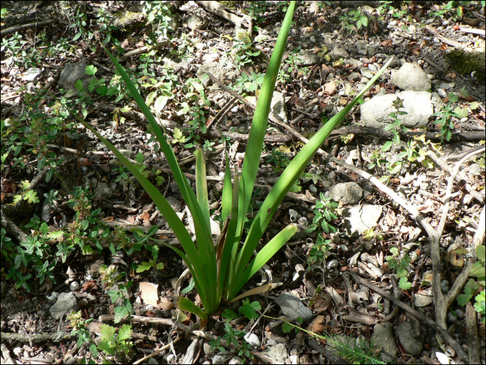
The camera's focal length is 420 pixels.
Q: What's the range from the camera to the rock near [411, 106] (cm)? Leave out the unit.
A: 70.0
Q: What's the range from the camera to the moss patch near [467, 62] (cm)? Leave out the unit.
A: 76.8
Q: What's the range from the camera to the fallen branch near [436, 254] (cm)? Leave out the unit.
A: 55.9
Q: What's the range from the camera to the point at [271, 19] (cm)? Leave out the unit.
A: 87.4
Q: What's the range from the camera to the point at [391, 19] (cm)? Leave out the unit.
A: 86.1
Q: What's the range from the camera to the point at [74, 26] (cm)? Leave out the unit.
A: 79.2
